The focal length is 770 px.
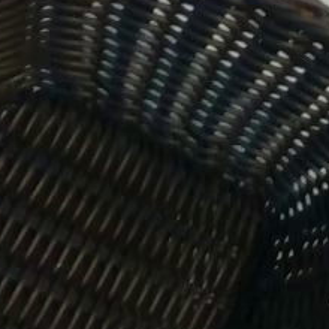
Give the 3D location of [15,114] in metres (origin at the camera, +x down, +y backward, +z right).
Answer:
(-0.020, -0.331, -0.059)

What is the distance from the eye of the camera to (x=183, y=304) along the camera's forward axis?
1.057 feet

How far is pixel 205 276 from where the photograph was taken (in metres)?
0.330

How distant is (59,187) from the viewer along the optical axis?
1.075ft

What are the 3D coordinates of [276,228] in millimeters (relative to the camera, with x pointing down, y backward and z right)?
(28, -338, 49)

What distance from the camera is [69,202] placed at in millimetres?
326

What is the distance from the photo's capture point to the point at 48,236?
1.045ft

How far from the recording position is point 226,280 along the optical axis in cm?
33.1

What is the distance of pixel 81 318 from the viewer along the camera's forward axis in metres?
0.309

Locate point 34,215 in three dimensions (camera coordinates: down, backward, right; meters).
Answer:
(0.021, -0.320, -0.050)

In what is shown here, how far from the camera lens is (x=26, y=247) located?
315mm

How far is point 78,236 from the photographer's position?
322mm
